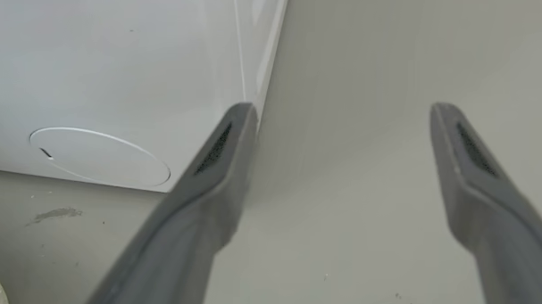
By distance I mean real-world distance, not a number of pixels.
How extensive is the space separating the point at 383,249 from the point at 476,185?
384 mm

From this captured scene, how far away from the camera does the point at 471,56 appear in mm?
569

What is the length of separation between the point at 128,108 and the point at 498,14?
0.56m

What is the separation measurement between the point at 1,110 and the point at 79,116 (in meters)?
0.06

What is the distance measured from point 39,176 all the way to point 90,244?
82mm

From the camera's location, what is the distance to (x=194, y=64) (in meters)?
0.27

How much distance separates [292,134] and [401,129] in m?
0.13

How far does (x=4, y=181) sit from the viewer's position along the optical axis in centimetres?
49.1

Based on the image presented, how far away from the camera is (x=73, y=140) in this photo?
1.245ft

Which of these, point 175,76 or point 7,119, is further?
point 7,119

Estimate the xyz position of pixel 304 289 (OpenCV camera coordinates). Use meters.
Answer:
(0.033, 0.128, 0.434)

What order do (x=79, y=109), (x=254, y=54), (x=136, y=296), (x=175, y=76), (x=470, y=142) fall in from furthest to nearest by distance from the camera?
(x=254, y=54) > (x=79, y=109) > (x=175, y=76) > (x=470, y=142) > (x=136, y=296)

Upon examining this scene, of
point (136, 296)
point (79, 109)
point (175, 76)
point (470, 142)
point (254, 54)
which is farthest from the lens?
point (254, 54)

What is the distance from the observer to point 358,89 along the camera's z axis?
550mm

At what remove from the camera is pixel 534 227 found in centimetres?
7.2

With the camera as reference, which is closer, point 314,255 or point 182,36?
point 182,36

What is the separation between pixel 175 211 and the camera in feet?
0.28

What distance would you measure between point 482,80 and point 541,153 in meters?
0.12

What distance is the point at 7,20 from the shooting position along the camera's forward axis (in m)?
0.26

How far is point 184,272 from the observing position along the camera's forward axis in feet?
0.25

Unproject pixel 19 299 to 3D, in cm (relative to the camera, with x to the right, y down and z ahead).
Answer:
(-21.9, 12.8, 43.7)

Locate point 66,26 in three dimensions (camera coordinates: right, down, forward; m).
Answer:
(-0.112, -0.070, 0.253)
